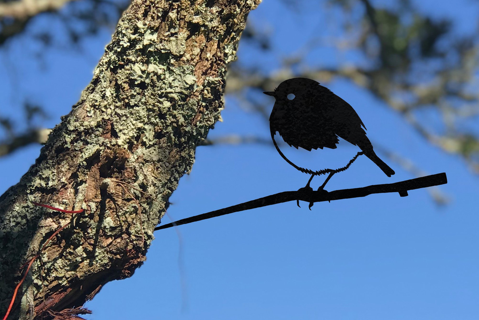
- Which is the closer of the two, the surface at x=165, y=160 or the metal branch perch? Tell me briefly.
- Should be the metal branch perch.
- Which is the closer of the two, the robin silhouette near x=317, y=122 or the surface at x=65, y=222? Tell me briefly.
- Should be the robin silhouette near x=317, y=122.
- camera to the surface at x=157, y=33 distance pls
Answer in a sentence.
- I'd say 80.6 centimeters.
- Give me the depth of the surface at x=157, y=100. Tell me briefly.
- Somewhere near 80.6 centimeters.
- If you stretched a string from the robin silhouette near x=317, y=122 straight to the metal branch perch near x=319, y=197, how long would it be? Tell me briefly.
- Around 7.3 centimeters, point to point.
